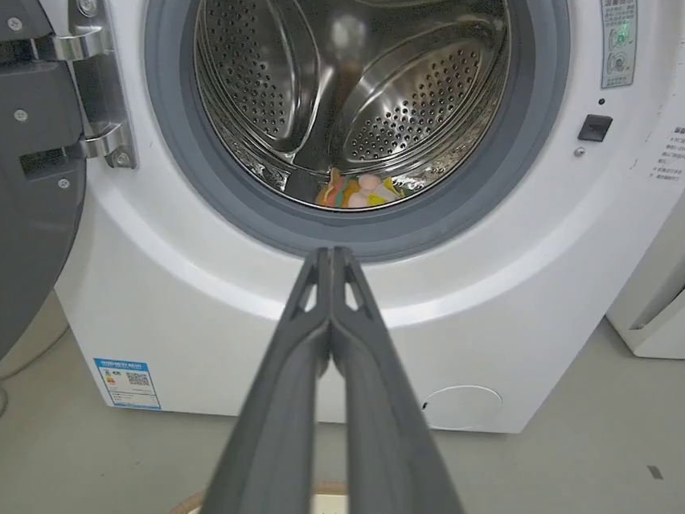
Assess if the surface at column 437, row 26 is at a larger distance from the camera than the surface at column 61, row 494. yes
How far away does the surface at column 199, row 349 sit from the point where this was shot? I need it in centimeters. Round it. Write numbers in words. forty-eight centimetres
For the surface at column 674, row 376 and the surface at column 179, row 22, which is farther from the camera? the surface at column 674, row 376
Depth to the surface at column 133, row 463, please. I need it in centimeters. Round it. Write numbers in words. fifty-four centimetres
Range to the surface at column 127, row 91? I need it in centimeters. Round it. Write numbers in words. thirty-two centimetres
Find the distance between the surface at column 179, row 22 and the surface at column 674, row 376. I need it in centimeters. Round it. Write numbers in words. ninety-eight centimetres
Distance from the surface at column 127, row 91 to the surface at column 61, row 494? I need it in centimeters. Round it. Write numbers in words. fifty-one centimetres
